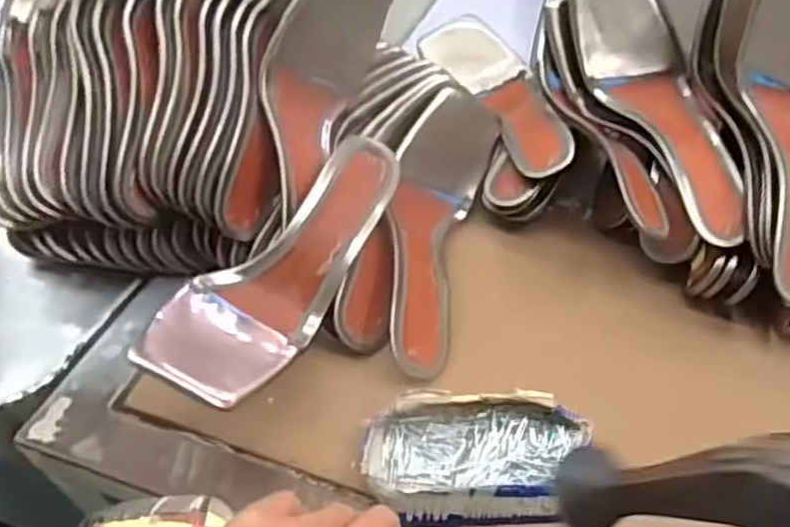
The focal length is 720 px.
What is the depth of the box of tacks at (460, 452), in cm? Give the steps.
Opposite edges: (360, 449), (588, 444)
Real size ≈ 13.9 cm
Size in pixels = √((588 - 360)² + (449 - 444)²) = 228 px
Depth = focal length · real size / size in pixels = 720 · 13.9 / 228 = 43.9 cm
